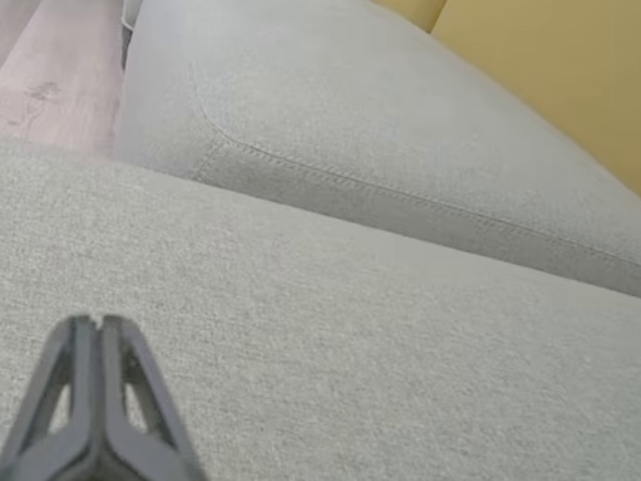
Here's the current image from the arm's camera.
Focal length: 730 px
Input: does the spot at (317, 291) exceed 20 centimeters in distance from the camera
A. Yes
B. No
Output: A.
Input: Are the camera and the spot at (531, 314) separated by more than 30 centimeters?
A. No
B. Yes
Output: B.
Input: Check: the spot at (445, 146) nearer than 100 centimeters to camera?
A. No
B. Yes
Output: B.
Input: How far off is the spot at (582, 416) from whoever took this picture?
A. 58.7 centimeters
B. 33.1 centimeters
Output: B.
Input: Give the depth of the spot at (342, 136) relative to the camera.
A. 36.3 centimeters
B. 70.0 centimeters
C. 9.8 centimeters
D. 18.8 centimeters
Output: B.
